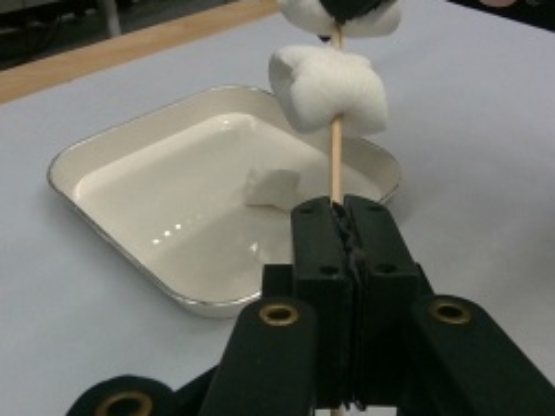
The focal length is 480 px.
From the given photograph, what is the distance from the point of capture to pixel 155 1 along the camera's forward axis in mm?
2246

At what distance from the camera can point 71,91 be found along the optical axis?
360mm

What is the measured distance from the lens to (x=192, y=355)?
0.19 metres

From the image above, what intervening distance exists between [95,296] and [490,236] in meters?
0.20

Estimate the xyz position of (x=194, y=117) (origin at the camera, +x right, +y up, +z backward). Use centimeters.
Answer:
(-5.4, 6.0, -32.0)

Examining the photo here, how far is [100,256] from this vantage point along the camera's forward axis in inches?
9.24

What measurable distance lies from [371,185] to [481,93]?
0.16 m

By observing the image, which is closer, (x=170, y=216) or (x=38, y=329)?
(x=38, y=329)

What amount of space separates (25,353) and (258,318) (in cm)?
16.3

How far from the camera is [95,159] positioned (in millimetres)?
280

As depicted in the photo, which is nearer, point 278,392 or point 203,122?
point 278,392

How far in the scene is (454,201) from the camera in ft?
0.89

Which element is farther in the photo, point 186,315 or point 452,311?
point 186,315

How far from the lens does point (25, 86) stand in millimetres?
405

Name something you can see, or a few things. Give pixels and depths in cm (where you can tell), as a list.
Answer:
- tray [98, 179]: 27.7 cm
- thin wooden skewer [335, 172]

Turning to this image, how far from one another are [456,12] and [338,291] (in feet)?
1.71

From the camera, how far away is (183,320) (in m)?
0.21

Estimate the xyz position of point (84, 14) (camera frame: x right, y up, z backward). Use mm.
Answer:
(-810, 816, -2055)
